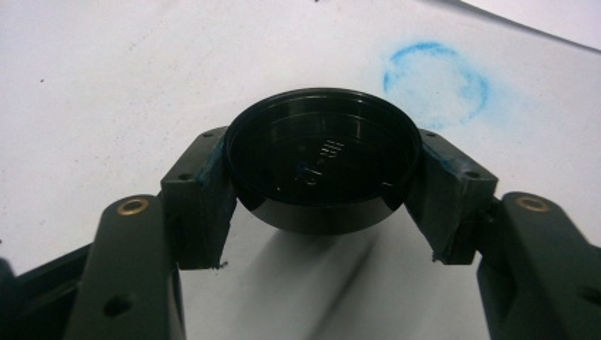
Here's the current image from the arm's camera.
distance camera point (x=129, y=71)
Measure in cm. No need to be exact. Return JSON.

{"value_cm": 17}

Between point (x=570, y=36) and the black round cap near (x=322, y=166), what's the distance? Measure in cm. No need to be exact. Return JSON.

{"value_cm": 14}

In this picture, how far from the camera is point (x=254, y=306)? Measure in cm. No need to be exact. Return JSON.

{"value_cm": 11}

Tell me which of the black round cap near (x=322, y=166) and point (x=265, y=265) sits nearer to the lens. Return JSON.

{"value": "black round cap near (x=322, y=166)"}

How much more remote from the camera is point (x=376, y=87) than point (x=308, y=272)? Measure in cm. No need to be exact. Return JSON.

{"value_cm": 3}

